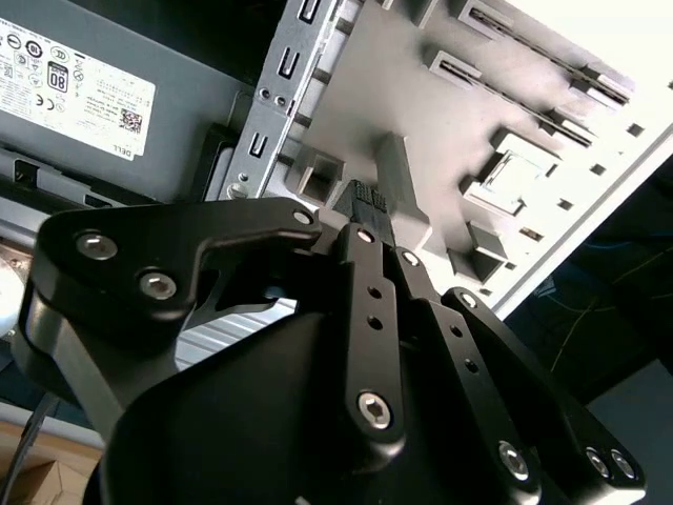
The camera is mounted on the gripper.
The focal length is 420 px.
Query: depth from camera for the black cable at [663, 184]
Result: approximately 117.8 centimetres
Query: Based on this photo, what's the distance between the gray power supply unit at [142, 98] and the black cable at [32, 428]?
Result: approximately 61.2 centimetres
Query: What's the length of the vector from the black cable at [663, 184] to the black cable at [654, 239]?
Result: approximately 20.8 centimetres
